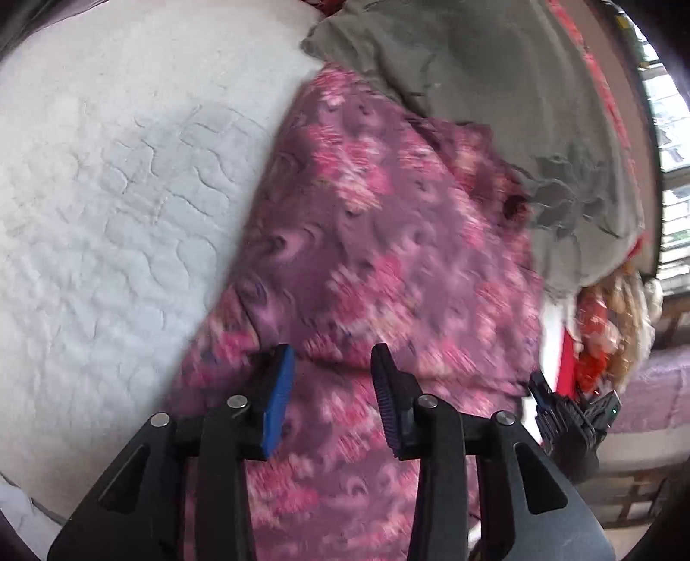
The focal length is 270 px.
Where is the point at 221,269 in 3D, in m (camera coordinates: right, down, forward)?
(-0.052, -0.006, 0.116)

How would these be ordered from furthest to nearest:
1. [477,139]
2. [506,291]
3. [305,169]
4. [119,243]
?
[506,291], [477,139], [305,169], [119,243]

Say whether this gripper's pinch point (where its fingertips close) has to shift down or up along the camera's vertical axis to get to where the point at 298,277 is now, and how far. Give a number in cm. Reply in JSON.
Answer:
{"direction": "up", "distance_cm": 3.7}

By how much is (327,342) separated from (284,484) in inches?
3.38

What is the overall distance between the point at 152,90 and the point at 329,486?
261mm

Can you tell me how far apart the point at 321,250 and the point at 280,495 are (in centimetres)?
13.6

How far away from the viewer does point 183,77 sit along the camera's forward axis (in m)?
0.110

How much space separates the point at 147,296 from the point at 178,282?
16 millimetres

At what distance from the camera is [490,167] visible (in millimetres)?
211

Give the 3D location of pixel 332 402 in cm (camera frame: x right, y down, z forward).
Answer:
(-0.1, 6.4, 13.2)

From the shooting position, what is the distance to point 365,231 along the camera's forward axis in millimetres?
137

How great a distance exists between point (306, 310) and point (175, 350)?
0.064 meters

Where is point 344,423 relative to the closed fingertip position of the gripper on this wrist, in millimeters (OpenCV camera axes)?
(6, 45, 5)

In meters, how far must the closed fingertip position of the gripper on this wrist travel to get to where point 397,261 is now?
0.062

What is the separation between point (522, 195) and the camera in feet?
0.787

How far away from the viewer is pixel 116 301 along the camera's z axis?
8.6 centimetres

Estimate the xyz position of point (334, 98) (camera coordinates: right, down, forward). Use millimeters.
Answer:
(1, -122, 146)

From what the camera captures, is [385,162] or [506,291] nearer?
[385,162]

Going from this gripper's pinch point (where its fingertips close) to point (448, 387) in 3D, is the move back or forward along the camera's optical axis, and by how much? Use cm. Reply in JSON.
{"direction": "forward", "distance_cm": 4.8}

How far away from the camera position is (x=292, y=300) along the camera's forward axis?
12.1 cm

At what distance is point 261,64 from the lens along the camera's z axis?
0.142m

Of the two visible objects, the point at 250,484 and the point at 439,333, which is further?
the point at 439,333

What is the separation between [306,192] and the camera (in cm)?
12.7

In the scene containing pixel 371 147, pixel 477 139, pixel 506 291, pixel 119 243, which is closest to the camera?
pixel 119 243

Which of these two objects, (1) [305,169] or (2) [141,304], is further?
(1) [305,169]

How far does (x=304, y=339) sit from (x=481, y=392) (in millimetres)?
192

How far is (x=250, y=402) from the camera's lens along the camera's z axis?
7.5cm
